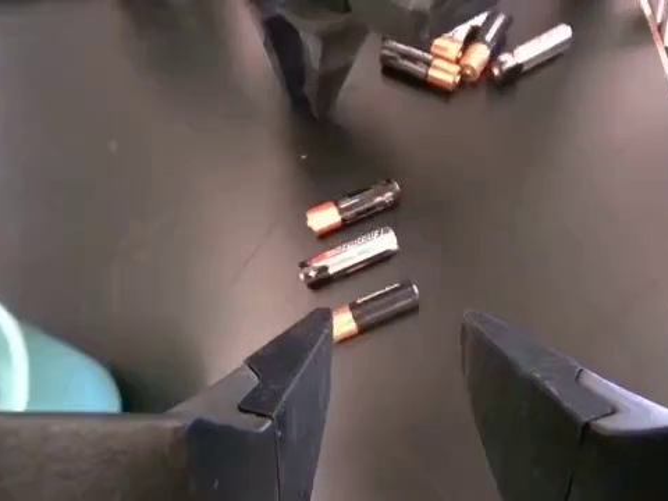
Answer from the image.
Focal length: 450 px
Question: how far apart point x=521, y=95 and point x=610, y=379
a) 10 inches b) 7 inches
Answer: b)

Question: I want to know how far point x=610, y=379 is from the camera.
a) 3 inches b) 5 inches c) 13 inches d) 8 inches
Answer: d)

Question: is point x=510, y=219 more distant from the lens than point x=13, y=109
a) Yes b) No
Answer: b)

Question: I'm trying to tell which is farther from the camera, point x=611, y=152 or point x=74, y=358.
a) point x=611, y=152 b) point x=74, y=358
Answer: a)

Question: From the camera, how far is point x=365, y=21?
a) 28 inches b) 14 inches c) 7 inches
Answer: c)

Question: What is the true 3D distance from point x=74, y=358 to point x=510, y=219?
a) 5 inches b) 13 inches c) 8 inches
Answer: c)

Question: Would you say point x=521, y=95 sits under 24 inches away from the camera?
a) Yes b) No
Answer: a)

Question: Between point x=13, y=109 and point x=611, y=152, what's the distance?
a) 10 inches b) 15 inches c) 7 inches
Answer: b)

